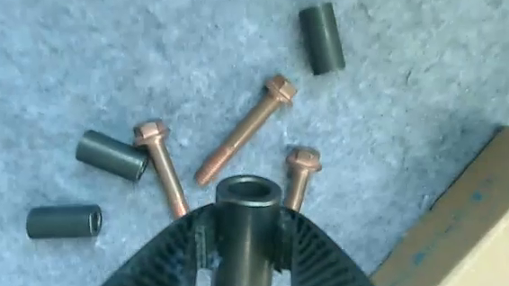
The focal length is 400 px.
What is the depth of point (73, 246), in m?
0.23
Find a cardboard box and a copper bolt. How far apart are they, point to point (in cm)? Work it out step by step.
Cardboard box: pixel (472, 253), depth ≈ 19.3 cm
Copper bolt: pixel (282, 91), depth ≈ 21.3 cm
Offset in the image plane ≈ 12.0 cm
Depth offset = 21.3 − 19.3 = 2.0 cm
Straight-line distance = √(offset in the image plane² + depth offset²) = √(12.0² + 2.0²) = 12.2 cm
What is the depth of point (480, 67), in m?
0.23
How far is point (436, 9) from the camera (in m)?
0.23
